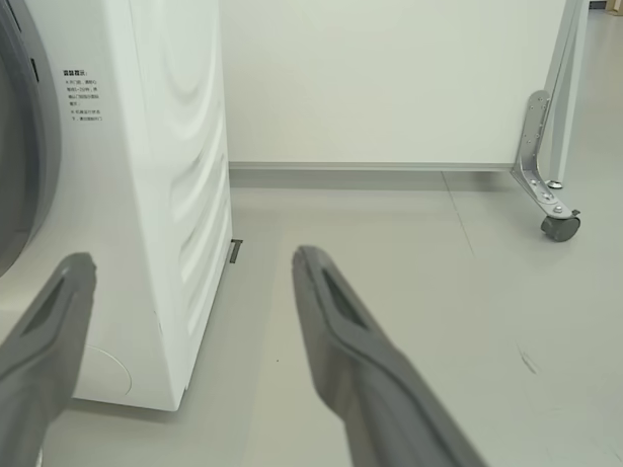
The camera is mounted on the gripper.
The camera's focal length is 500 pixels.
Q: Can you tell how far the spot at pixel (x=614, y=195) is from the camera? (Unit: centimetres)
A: I'd say 120.1 centimetres.
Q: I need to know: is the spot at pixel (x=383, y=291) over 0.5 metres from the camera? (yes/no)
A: Yes
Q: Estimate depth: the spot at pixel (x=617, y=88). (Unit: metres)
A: The depth is 1.792 metres.
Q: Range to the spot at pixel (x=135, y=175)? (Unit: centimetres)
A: Roughly 44.2 centimetres.
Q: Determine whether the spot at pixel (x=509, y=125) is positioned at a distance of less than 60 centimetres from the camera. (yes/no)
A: No
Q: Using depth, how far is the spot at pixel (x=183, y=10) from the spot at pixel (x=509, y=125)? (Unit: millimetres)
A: 793 millimetres or so.
